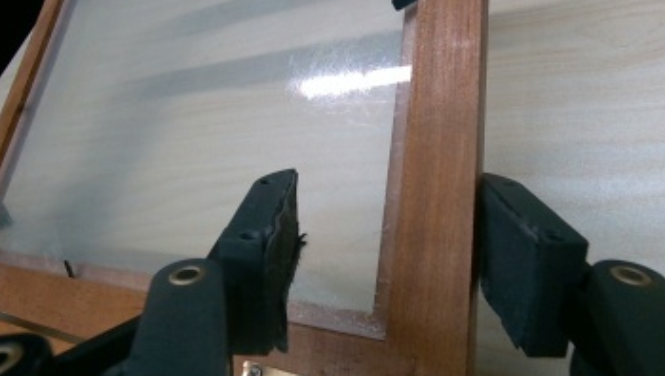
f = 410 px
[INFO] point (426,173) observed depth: 9 centimeters
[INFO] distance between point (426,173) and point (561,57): 11 centimeters
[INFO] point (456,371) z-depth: 8 centimeters
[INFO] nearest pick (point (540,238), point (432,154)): Point (540,238)
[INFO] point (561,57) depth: 16 centimeters
